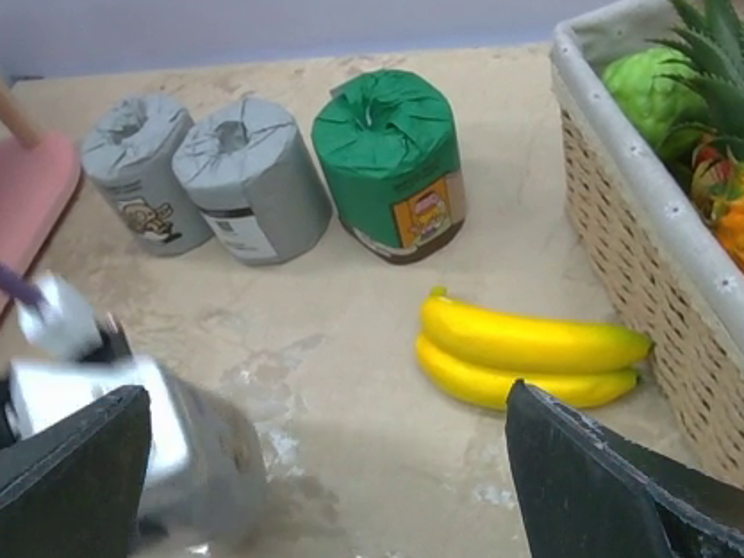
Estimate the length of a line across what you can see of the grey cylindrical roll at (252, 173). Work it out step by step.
Actual span: about 14.1 cm
Opposite edges: (213, 115), (304, 251)
Span in pixels = sqrt((304 - 213)^2 + (251 - 115)^2) = 164 px
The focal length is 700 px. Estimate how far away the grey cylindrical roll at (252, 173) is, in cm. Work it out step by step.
Depth = focal length * actual span / span in pixels = 700 * 14.1 / 164 = 60.2 cm
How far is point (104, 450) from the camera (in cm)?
12.0
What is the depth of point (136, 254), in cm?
70.5
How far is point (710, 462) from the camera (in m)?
0.421
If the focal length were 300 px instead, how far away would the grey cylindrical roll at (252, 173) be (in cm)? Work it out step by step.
Depth = focal length * actual span / span in pixels = 300 * 14.1 / 164 = 25.8 cm
